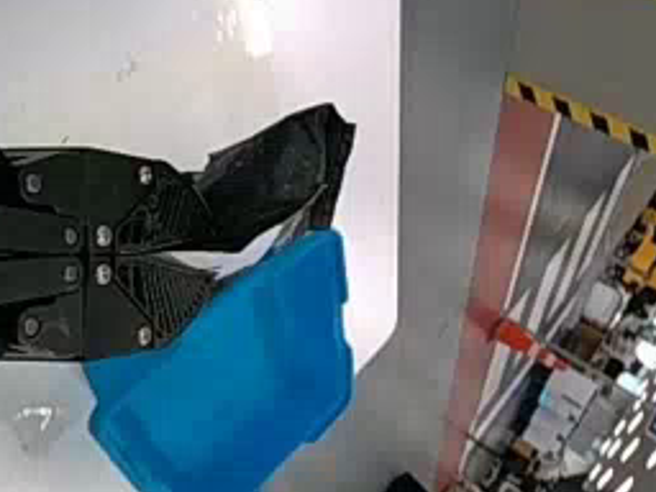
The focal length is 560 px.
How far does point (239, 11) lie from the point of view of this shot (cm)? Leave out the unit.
38.4
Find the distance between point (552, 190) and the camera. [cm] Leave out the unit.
422.7
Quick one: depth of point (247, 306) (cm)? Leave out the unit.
55.9
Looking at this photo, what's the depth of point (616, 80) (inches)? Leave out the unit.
87.4
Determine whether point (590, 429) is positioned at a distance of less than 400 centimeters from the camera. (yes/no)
No
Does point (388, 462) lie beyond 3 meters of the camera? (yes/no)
Yes
